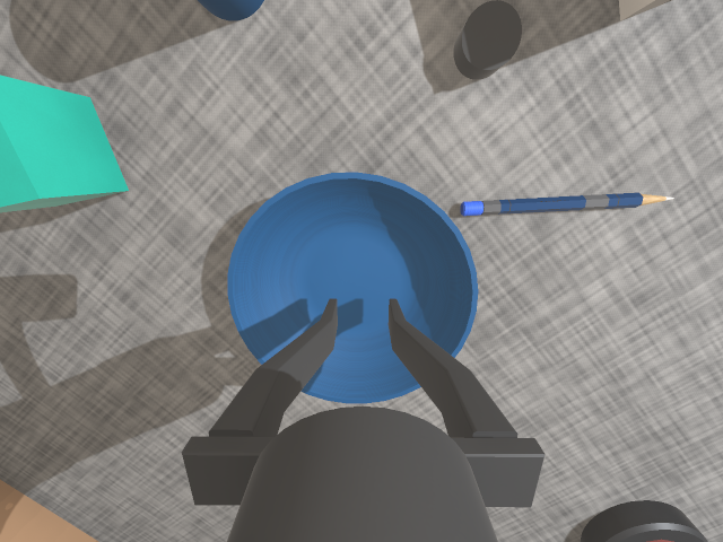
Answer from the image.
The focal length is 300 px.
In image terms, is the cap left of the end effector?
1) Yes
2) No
2
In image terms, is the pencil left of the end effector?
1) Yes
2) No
2
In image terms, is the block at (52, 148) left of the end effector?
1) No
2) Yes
2
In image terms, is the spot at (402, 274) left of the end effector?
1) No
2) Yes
1
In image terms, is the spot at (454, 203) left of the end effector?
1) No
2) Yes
1
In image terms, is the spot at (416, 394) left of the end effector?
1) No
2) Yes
1
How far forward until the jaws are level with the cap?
0.7 cm
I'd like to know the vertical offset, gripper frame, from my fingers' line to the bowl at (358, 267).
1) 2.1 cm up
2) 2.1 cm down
1
